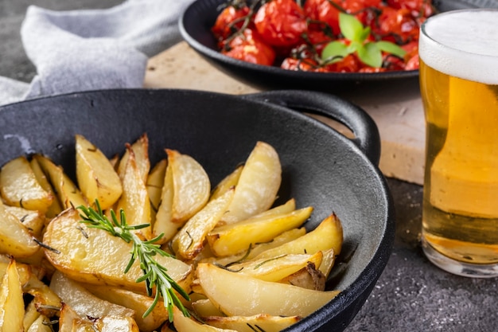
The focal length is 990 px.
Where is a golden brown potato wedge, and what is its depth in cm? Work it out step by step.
Location: (92, 258)
Edges: (43, 237), (189, 283)
Apparent size = √((189 − 43)² + (283 − 237)²) = 153 px
True size ≈ 7.8 cm
Depth = focal length × true size ÷ apparent size = 990 × 7.8 ÷ 153 = 50.5 cm
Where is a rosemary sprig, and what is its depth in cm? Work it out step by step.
Location: (142, 255)
Edges: (96, 201), (188, 315)
Apparent size = √((188 − 96)² + (315 − 201)²) = 146 px
True size ≈ 7.2 cm
Depth = focal length × true size ÷ apparent size = 990 × 7.2 ÷ 146 = 48.8 cm
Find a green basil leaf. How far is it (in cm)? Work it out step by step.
Location: (391, 48)
Edges: (375, 43), (406, 53)
Apparent size = √((406 − 375)² + (53 − 43)²) = 33 px
True size ≈ 2.2 cm
Depth = focal length × true size ÷ apparent size = 990 × 2.2 ÷ 33 = 66.0 cm
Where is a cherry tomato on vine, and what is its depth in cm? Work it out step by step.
Location: (250, 48)
Edges: (228, 42), (275, 56)
Apparent size = √((275 − 228)² + (56 − 42)²) = 49 px
True size ≈ 3.6 cm
Depth = focal length × true size ÷ apparent size = 990 × 3.6 ÷ 49 = 72.7 cm
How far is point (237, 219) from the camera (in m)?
0.556
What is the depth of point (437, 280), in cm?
56.4
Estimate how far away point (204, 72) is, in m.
0.778
